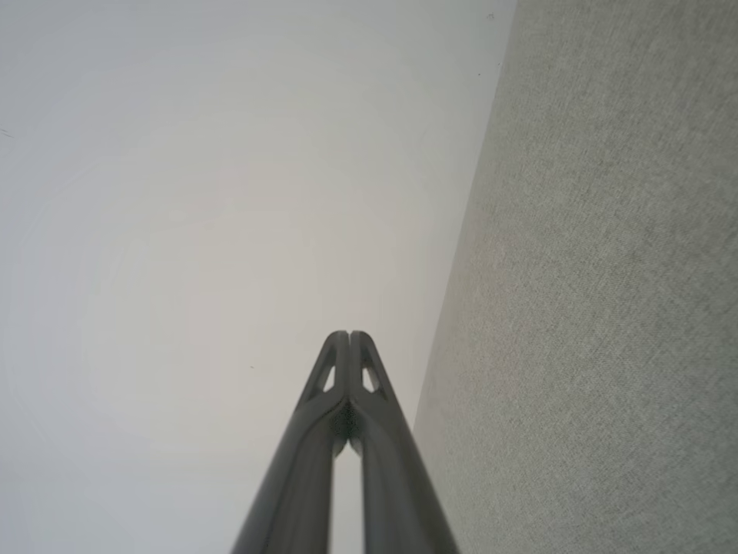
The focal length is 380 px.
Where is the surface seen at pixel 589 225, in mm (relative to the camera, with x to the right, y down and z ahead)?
(109, -25, 193)

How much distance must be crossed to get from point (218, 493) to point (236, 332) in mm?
381

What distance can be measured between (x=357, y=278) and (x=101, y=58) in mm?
434

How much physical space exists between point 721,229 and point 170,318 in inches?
24.44

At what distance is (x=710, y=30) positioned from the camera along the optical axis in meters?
0.131

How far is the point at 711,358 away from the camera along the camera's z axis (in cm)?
13.3

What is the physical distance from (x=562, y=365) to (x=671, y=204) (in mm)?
99

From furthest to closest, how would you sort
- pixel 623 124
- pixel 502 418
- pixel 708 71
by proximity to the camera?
pixel 502 418, pixel 623 124, pixel 708 71

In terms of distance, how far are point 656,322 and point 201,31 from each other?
1.701 feet

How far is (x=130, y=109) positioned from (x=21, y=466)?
693 millimetres

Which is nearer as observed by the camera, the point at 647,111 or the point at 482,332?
the point at 647,111

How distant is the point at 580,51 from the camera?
0.201 meters

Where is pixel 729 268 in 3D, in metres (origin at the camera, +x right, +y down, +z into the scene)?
(0.119, -0.003, 0.127)

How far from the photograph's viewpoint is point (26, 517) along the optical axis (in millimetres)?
670

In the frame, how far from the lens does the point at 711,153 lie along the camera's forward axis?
0.133 m

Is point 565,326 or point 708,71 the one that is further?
point 565,326

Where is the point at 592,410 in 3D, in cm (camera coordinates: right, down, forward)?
(10.9, 6.5, 18.9)

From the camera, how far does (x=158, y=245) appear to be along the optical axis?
52.4 cm

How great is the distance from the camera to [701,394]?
13.7cm

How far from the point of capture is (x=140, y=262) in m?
0.529

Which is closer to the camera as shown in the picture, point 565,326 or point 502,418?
point 565,326

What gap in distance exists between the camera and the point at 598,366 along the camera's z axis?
18.5cm

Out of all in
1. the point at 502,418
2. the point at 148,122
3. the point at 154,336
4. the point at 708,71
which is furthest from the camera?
the point at 154,336
